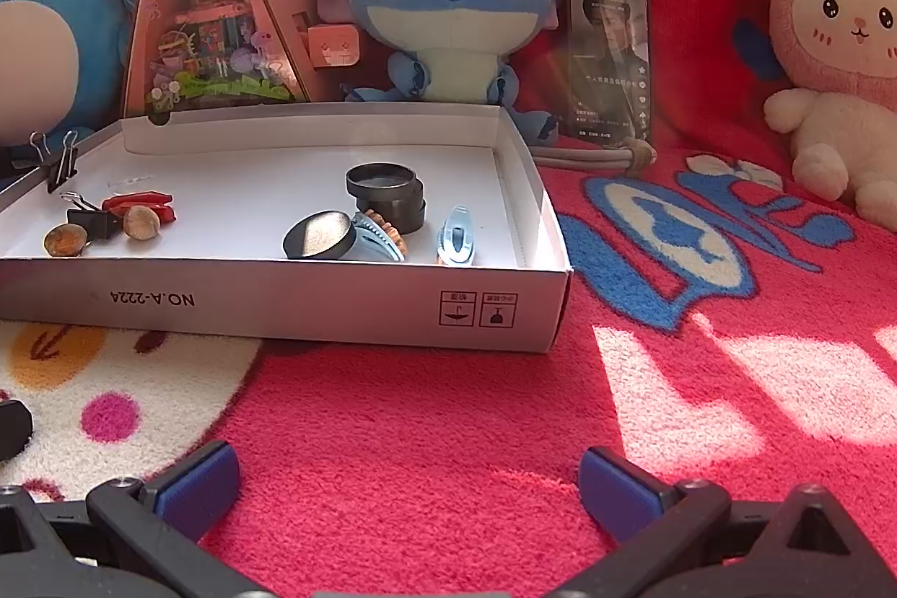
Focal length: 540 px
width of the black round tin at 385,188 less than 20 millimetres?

no

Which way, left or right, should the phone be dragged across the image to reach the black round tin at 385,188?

left

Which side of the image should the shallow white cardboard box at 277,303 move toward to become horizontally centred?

right

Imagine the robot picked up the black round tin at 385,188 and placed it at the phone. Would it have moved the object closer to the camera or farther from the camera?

farther

